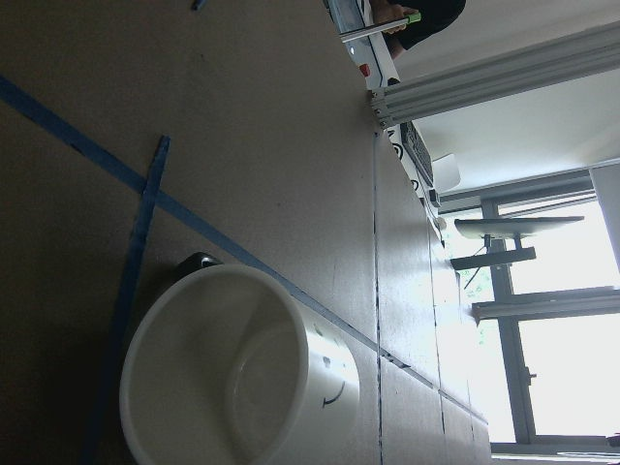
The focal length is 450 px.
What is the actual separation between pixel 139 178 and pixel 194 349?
0.096m

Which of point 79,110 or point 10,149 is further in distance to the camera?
point 79,110

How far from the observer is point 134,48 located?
25.6 centimetres

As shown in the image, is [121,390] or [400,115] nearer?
[121,390]

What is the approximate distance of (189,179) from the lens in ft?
0.927

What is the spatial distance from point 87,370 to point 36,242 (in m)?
0.060

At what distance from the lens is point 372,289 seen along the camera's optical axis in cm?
58.8

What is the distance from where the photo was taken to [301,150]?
17.64 inches

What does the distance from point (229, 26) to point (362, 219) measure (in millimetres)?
309

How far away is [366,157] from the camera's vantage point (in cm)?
65.9

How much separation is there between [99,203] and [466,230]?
1.243 m

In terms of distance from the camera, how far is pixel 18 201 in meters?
0.182

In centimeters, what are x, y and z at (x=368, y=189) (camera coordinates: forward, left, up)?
(63.9, -8.3, 6.4)

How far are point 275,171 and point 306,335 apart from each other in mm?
226

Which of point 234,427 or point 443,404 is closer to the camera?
point 234,427

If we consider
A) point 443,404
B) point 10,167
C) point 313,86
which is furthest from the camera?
point 443,404

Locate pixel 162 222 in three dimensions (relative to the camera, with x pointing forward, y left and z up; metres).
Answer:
(0.254, 0.084, 0.007)

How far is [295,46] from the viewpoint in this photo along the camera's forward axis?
476 mm

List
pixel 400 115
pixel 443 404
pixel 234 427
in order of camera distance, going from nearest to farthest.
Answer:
pixel 234 427 → pixel 400 115 → pixel 443 404

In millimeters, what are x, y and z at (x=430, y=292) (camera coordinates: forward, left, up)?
(937, -251, -120)

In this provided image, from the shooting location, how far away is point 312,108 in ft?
1.616

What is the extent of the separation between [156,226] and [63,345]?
0.267ft

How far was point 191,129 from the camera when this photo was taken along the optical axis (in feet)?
0.959
